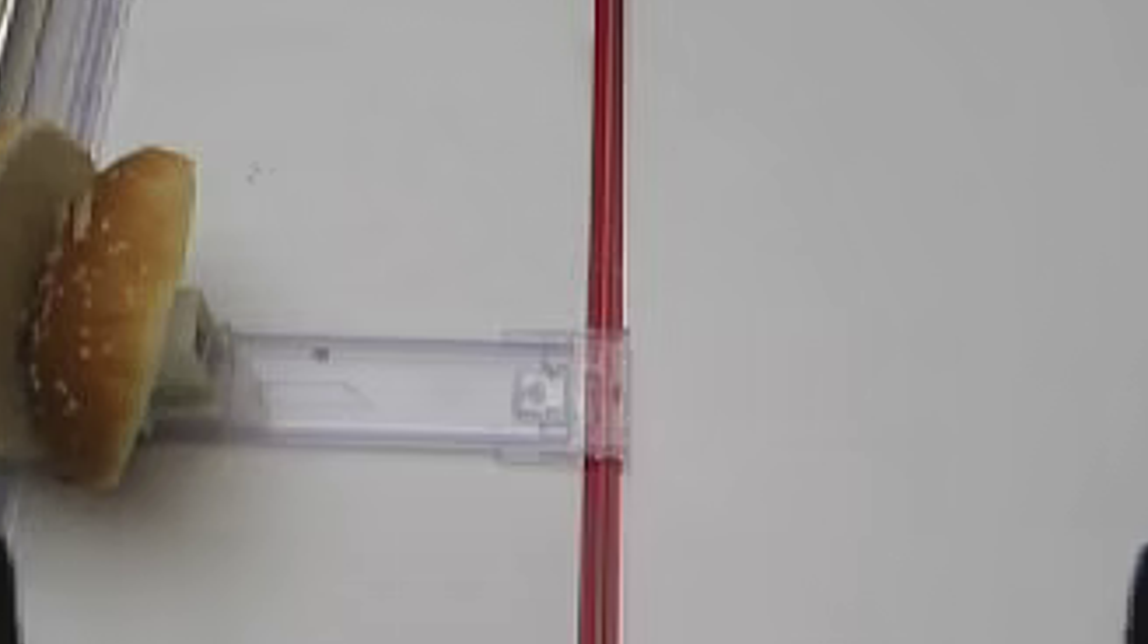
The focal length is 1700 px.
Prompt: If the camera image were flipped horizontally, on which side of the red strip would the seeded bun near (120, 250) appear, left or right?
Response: right

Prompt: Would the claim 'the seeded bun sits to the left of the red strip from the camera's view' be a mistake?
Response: no

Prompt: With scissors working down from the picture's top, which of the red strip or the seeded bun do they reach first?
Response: the seeded bun

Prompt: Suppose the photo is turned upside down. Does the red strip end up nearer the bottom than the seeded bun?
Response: no

